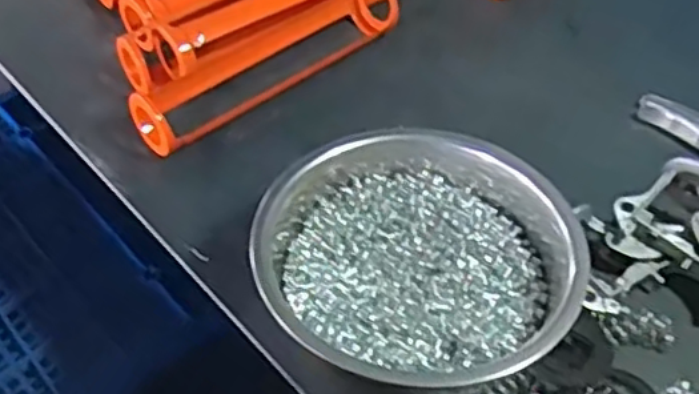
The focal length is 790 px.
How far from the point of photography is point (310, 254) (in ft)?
1.650

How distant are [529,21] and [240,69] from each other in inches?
10.32

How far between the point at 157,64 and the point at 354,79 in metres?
0.171

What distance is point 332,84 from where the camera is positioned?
2.232ft

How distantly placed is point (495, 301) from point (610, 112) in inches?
9.57

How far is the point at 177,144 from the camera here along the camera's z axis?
60.4cm

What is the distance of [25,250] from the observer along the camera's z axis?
0.799 meters

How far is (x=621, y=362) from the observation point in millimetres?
499

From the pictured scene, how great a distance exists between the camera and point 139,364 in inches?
27.29

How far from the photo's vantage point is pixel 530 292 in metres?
0.485

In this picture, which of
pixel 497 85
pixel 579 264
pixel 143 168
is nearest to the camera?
pixel 579 264

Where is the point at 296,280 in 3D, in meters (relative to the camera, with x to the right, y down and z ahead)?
(-0.033, 0.051, 0.489)

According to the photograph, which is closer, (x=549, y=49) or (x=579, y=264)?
(x=579, y=264)

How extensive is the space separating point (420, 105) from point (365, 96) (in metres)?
0.046

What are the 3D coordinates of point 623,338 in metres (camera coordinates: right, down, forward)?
(0.164, 0.086, 0.501)

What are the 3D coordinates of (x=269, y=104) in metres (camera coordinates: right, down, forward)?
(-0.066, -0.076, 0.651)

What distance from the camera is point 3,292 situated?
2.513ft

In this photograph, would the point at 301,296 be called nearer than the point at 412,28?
Yes

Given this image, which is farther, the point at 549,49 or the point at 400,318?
the point at 549,49

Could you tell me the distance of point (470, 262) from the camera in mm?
509

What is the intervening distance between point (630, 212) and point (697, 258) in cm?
4.8

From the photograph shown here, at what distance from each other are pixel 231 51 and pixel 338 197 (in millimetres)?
211

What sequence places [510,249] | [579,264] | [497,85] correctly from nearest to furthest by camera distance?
[579,264] → [510,249] → [497,85]
